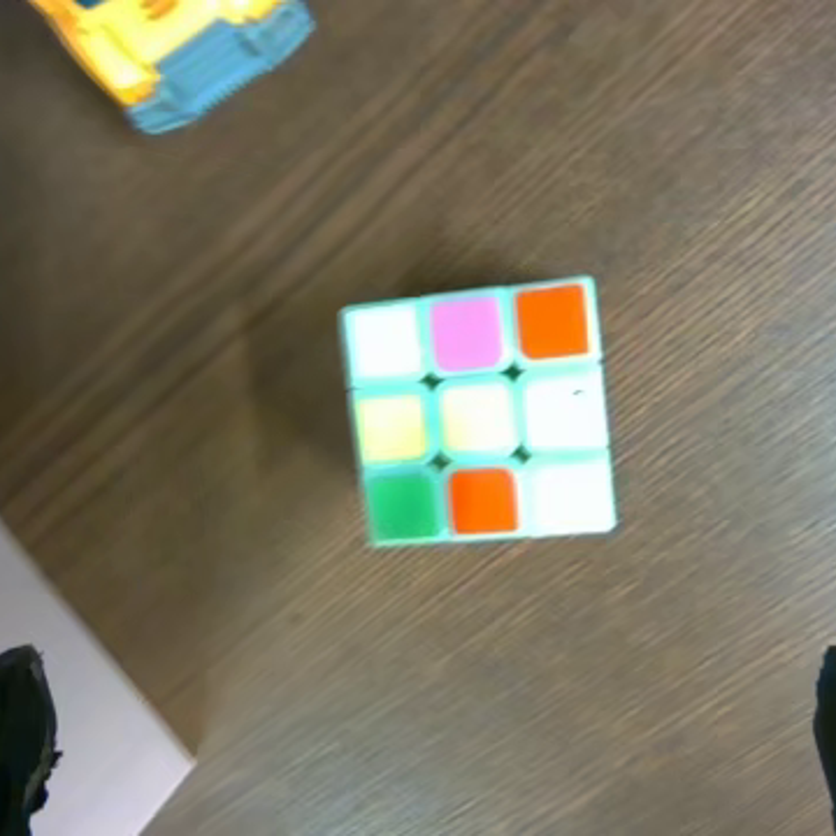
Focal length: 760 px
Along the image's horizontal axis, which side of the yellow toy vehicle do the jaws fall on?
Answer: right
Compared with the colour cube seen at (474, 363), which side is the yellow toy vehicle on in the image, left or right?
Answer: left
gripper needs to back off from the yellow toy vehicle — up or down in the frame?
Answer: down
